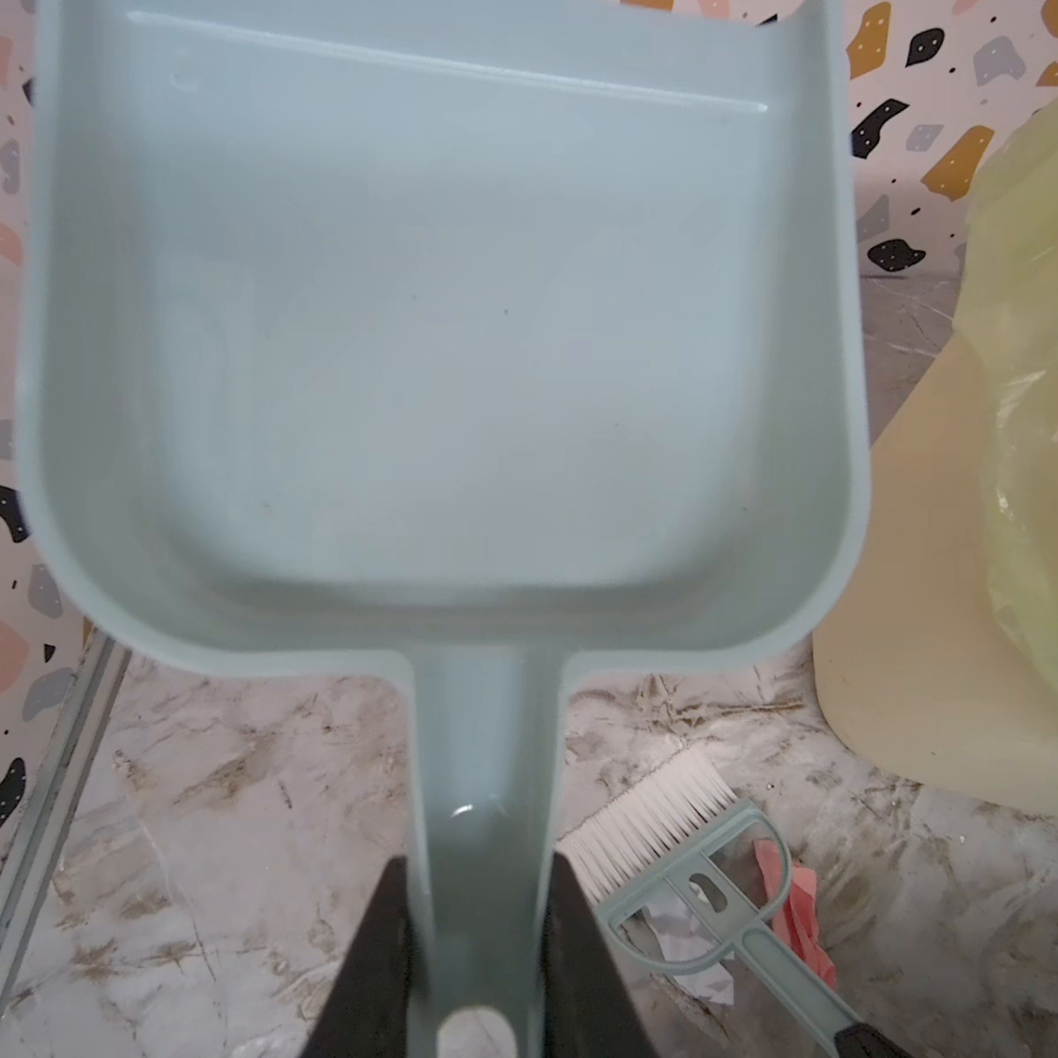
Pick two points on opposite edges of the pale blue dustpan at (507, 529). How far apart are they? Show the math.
Physical span ≈ 11.4 cm
Endpoints: (33, 529), (864, 529)
Span in the image = 864 − 33 = 831 px
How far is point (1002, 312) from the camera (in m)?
0.188
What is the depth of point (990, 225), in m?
0.207
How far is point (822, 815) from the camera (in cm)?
34.0
